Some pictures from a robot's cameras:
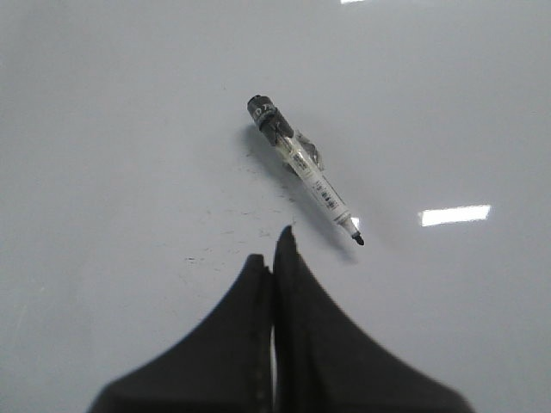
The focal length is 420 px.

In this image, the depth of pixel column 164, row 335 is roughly 324 mm.
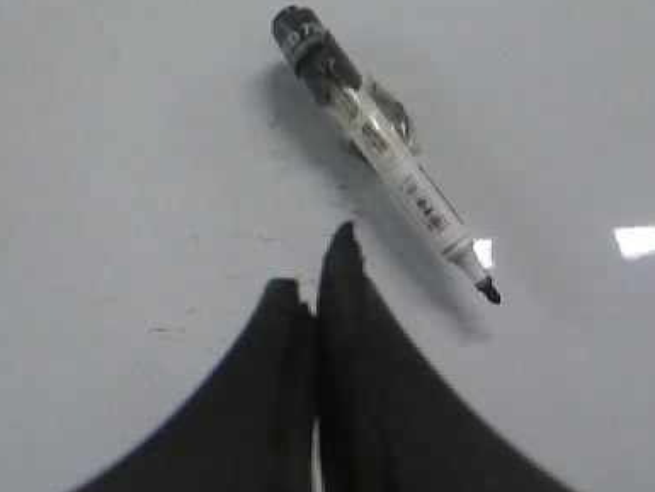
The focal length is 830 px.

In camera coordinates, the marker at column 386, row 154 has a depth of 315 mm.
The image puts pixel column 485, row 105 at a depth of 340 mm.
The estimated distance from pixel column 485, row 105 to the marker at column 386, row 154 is 54 mm.
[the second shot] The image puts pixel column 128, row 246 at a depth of 348 mm.
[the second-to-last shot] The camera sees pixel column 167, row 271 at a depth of 334 mm.
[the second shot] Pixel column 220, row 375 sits 96 mm from the camera.
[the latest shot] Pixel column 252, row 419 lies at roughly 84 mm from the camera.
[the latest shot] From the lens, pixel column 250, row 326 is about 110 mm away.
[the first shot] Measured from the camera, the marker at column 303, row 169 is 314 mm away.
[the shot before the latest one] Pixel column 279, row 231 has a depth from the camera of 332 mm.
